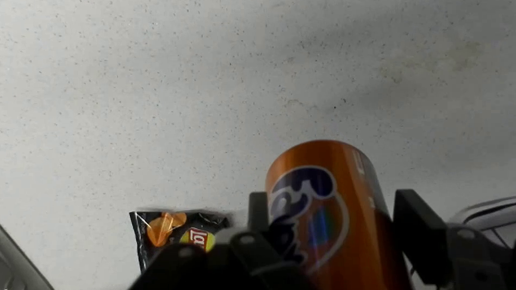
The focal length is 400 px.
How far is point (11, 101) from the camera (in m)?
0.555
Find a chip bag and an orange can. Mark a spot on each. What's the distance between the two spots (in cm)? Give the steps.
Chip bag: pixel (162, 228), depth ≈ 64.1 cm
Orange can: pixel (329, 219), depth ≈ 14.6 cm
Offset across the image ≈ 19.2 cm
Depth offset = 64.1 − 14.6 = 49.5 cm
Straight-line distance = √(offset across the image² + depth offset²) = √(19.2² + 49.5²) = 53.1 cm
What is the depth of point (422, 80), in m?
0.550
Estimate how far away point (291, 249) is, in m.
0.141
